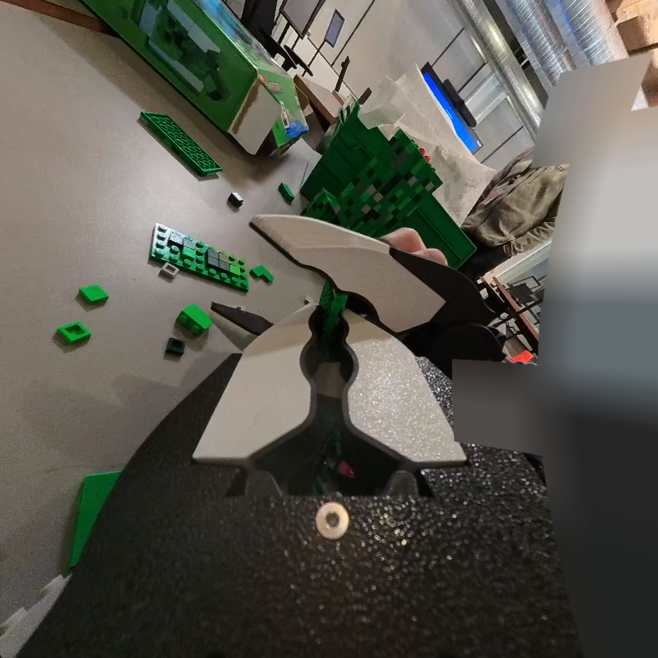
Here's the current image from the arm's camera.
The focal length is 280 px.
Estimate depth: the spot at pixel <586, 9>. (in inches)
116.4 inches
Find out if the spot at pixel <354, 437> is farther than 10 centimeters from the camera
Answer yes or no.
No
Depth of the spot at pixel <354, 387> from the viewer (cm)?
8.2 centimeters
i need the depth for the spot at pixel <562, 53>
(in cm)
358.7 centimeters
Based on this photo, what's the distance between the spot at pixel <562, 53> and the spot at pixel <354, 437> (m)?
5.871 meters
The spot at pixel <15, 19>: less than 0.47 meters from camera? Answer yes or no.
Yes
